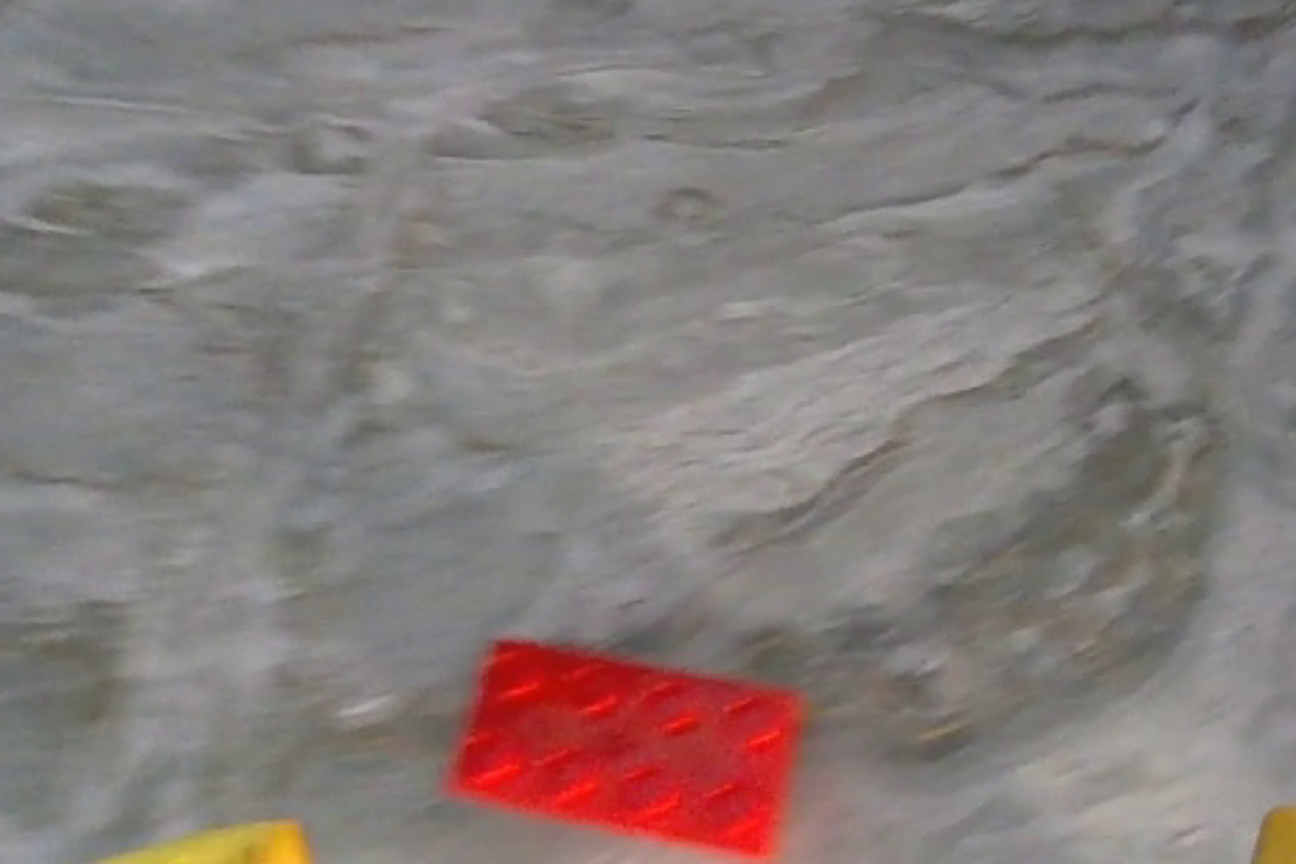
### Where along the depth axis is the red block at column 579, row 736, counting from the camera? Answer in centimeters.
21.0 centimeters

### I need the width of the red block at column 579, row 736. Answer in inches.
1.2 inches

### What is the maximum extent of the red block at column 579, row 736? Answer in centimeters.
6.4 centimeters

